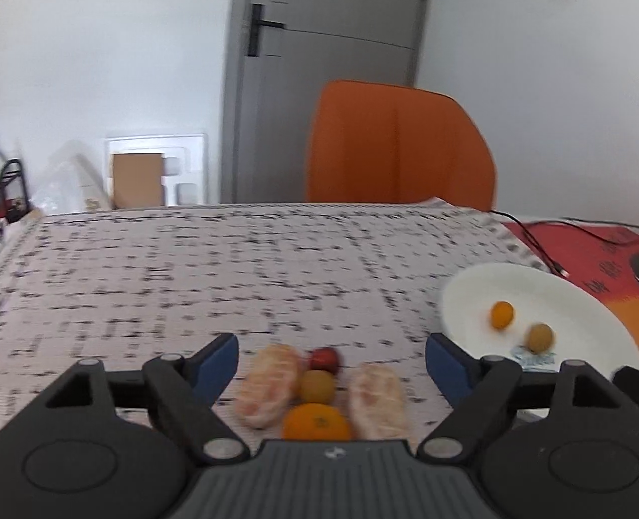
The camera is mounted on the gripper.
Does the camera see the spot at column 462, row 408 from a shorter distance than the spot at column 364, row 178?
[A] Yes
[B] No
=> A
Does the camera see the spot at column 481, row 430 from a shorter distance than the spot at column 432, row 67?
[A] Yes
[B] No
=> A
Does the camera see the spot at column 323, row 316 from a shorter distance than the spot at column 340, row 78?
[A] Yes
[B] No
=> A
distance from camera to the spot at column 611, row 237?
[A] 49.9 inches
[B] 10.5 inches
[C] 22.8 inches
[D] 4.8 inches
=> C
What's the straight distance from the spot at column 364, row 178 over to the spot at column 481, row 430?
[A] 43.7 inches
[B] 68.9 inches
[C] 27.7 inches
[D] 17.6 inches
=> C
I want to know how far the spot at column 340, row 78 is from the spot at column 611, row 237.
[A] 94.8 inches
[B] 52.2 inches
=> B
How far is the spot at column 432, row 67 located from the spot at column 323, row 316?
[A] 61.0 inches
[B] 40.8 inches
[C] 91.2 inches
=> A
